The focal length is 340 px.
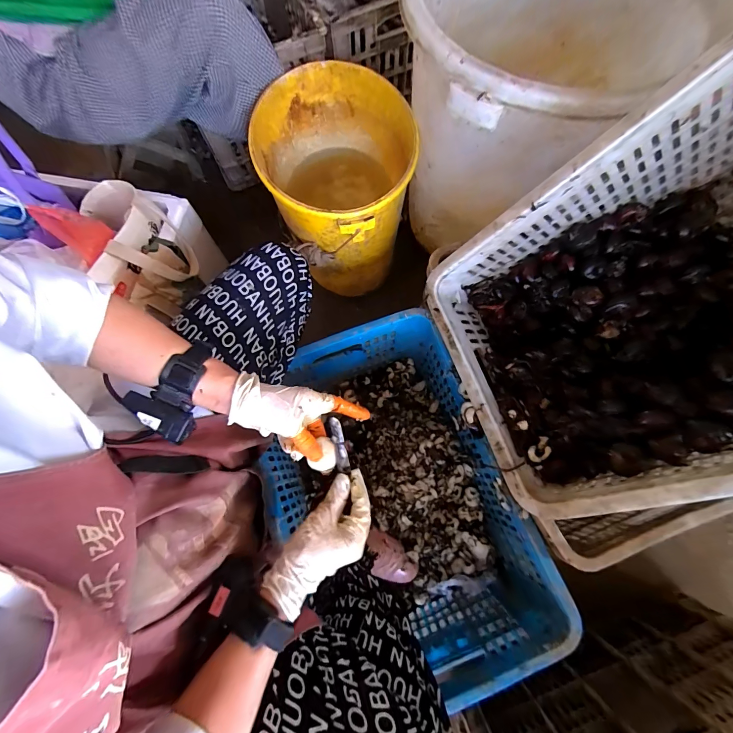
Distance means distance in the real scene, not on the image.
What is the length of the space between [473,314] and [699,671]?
63.0cm

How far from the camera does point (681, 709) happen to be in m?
0.456

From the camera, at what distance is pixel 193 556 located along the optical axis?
34.0cm

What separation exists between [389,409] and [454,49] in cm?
56.0

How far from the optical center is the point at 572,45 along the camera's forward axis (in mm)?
643

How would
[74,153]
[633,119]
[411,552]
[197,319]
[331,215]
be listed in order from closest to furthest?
[633,119] → [197,319] → [331,215] → [411,552] → [74,153]

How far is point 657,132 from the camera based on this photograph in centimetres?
34.7

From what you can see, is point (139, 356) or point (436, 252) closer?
point (139, 356)

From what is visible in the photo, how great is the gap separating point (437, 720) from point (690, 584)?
0.654m

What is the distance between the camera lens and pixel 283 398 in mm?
377

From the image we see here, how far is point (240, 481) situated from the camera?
16.30 inches

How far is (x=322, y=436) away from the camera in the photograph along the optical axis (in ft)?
1.352

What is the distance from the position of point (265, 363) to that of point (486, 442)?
13.41 inches

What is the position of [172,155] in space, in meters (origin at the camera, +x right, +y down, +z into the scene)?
(-0.550, -0.599, 0.967)

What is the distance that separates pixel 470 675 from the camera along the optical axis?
43.5 centimetres

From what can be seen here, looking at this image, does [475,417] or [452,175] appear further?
[452,175]

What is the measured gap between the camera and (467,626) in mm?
539

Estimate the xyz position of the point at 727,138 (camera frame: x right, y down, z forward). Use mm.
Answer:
(431, -272, 407)

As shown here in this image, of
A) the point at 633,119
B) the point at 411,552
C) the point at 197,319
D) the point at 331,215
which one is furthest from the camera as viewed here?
the point at 411,552

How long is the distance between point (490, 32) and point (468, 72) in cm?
34.2

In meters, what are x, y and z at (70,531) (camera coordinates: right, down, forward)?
(-0.196, 0.109, 0.225)

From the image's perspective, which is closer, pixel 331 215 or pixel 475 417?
pixel 475 417

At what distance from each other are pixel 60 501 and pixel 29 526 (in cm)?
2.0
